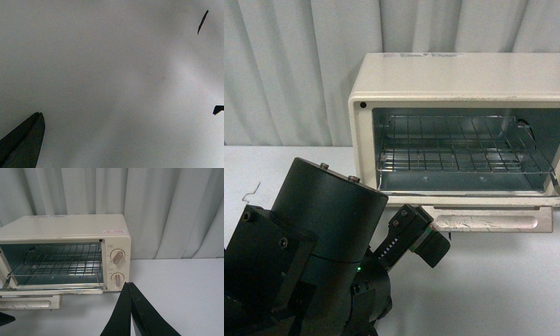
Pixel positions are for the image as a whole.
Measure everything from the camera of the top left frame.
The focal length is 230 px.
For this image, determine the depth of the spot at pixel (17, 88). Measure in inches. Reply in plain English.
The spot at pixel (17, 88) sits about 4 in away.
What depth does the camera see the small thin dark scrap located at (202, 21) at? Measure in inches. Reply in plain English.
I'd say 7 in.
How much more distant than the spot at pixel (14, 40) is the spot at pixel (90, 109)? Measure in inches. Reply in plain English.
by 1 in
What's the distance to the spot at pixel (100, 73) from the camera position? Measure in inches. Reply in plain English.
Looks like 5 in.
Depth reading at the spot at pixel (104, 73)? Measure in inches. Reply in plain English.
5 in or so.
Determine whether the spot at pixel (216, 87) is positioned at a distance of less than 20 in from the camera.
Yep.
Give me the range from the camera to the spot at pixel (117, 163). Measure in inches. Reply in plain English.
Roughly 6 in.
